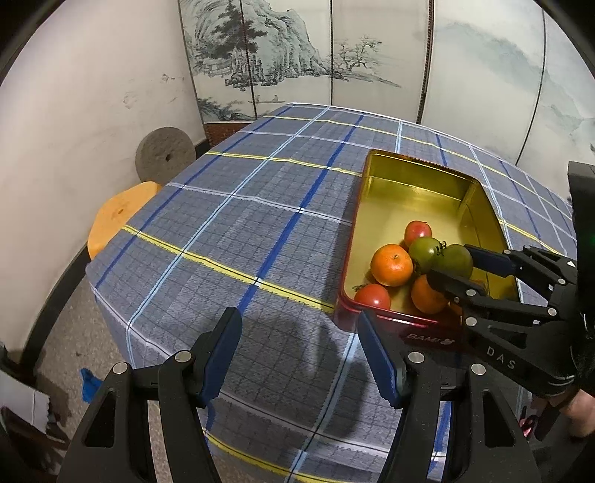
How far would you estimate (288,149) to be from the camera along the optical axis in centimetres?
38.6

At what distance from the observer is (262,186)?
1.031 ft

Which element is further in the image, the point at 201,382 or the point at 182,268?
the point at 182,268

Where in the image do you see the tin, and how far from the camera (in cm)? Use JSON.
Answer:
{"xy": [409, 175], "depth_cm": 29.1}

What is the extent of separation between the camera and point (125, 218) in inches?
21.70

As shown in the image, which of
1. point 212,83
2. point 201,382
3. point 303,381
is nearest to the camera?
point 201,382

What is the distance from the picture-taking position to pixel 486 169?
36.4 centimetres

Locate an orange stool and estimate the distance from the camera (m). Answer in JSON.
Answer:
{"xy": [119, 219], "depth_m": 0.551}

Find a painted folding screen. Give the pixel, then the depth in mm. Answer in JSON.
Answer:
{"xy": [335, 56], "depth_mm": 795}

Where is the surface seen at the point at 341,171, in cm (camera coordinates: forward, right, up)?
(33.2, 6.6, 12.2)

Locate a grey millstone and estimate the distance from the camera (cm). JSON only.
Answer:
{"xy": [166, 156], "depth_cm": 124.0}

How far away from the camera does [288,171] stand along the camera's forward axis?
33.6 cm

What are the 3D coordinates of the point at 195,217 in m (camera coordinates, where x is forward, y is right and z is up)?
(0.283, -0.139, 0.046)

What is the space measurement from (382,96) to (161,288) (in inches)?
41.62

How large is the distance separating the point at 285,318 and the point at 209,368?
12.7cm

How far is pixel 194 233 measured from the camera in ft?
0.866

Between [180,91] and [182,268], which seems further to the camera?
[180,91]

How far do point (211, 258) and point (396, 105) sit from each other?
3.183ft

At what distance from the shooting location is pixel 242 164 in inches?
14.23

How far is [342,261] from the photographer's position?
0.229 m

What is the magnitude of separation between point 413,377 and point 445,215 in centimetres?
27.7
